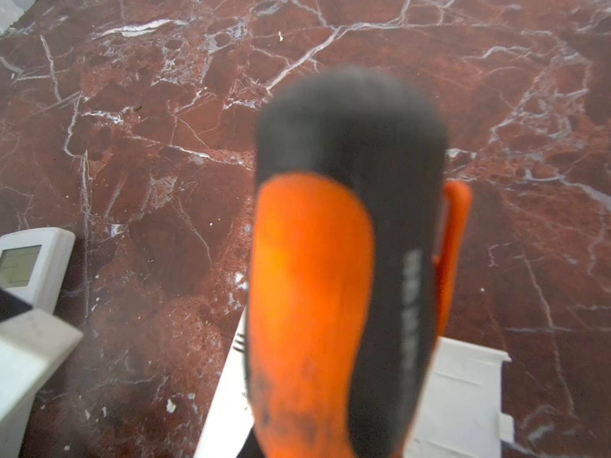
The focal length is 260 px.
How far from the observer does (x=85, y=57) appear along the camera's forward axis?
11.43 inches

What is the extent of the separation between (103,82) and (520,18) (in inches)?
14.38

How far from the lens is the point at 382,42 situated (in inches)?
7.95

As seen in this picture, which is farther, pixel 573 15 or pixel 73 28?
pixel 73 28

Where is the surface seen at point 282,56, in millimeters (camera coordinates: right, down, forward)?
(-19, -138, 222)

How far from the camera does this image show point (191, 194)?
19.2 centimetres

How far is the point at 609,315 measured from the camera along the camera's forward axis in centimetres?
11.3

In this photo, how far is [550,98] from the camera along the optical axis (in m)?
0.155

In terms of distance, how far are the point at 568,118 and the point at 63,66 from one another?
0.456 meters

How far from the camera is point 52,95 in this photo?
277 mm

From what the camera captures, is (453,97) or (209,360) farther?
(453,97)

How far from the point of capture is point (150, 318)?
165 millimetres

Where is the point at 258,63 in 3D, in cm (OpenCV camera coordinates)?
(-4.0, -13.4, 22.5)

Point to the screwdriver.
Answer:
[314, 297]

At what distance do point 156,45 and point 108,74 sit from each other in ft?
0.184

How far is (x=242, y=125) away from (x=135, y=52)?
17.1 cm

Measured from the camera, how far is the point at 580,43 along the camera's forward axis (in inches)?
6.43

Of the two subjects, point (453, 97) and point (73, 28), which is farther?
point (73, 28)
